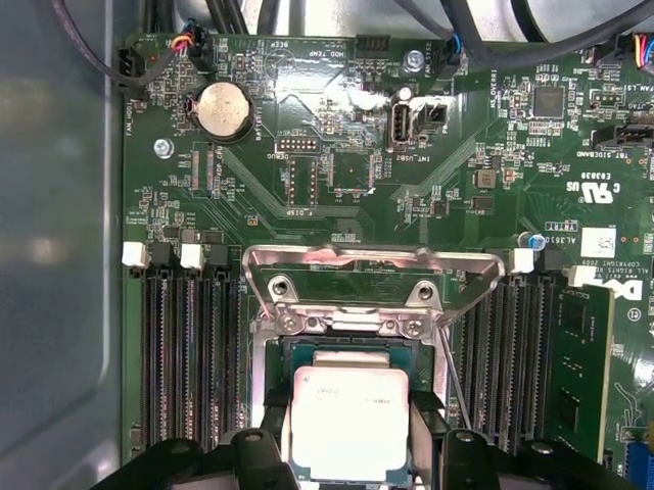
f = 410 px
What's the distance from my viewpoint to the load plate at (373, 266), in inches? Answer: 6.1 in
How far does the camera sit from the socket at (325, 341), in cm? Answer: 15.7 cm
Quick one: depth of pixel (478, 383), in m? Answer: 0.159 m
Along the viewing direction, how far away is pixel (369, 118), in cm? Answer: 15.7 cm
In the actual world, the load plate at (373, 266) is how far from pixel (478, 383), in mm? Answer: 63 mm
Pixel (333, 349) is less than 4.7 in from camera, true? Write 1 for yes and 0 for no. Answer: 0
